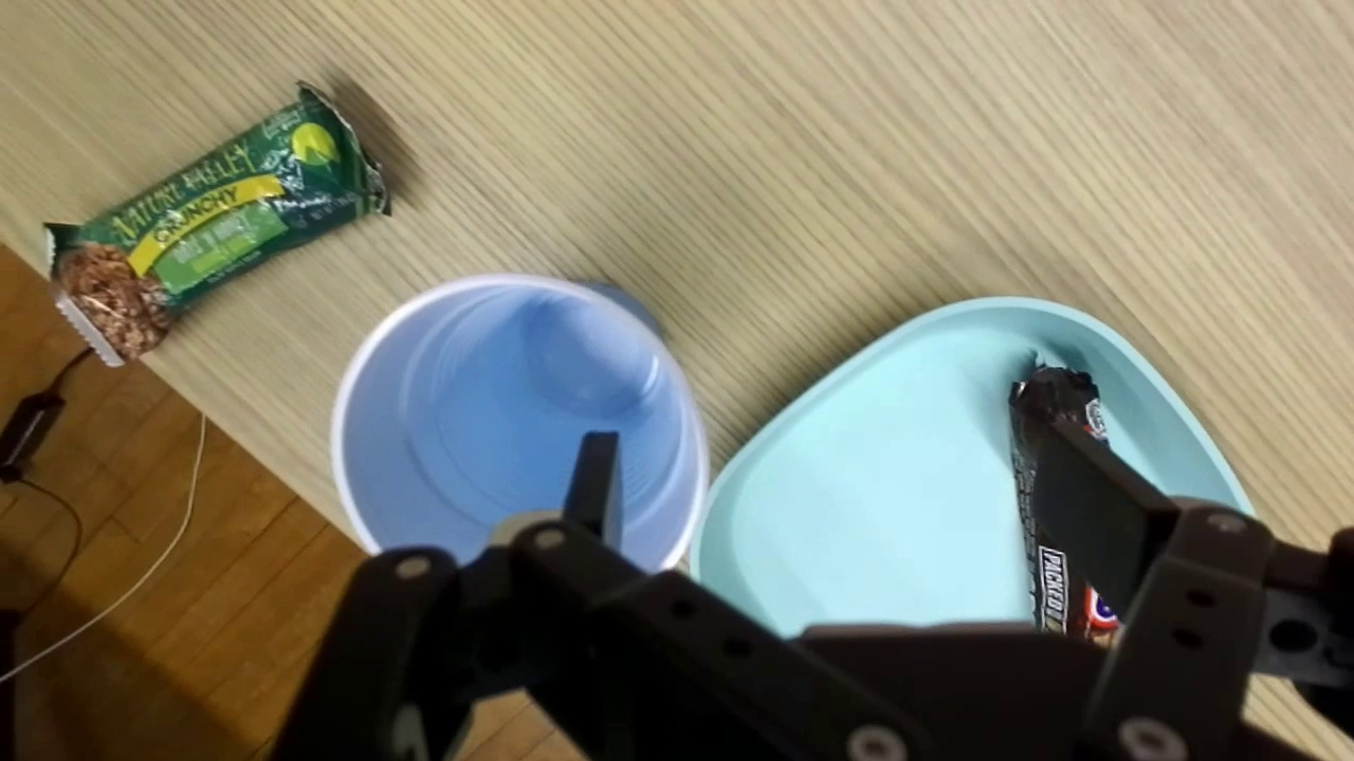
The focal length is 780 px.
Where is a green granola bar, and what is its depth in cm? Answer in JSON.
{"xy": [223, 218], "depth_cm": 27.0}
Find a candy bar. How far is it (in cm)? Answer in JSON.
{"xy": [1053, 577], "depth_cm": 29.8}
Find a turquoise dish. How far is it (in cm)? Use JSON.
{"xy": [878, 507], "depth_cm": 31.1}
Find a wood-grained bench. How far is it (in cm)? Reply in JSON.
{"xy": [900, 128], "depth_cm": 27.8}
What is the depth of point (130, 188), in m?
0.297
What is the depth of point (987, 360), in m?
0.293
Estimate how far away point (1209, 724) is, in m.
0.073
